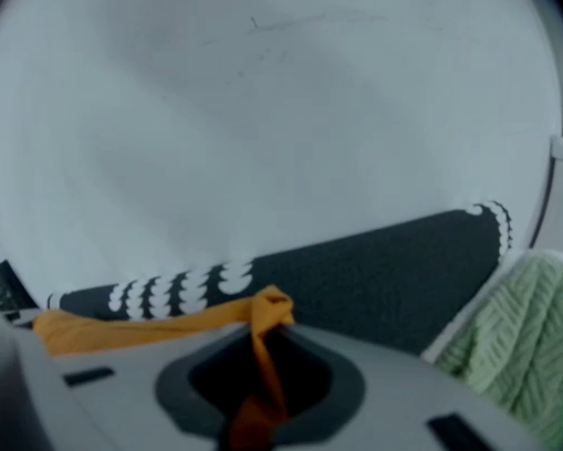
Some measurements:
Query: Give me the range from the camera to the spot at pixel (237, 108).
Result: 16.5 centimetres.
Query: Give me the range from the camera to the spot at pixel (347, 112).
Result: 17.0 centimetres.
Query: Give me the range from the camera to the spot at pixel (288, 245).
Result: 23.1 centimetres.
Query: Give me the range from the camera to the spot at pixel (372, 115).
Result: 17.1 centimetres.
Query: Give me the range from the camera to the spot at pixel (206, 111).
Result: 16.3 centimetres.
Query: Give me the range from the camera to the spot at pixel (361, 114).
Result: 17.1 centimetres.
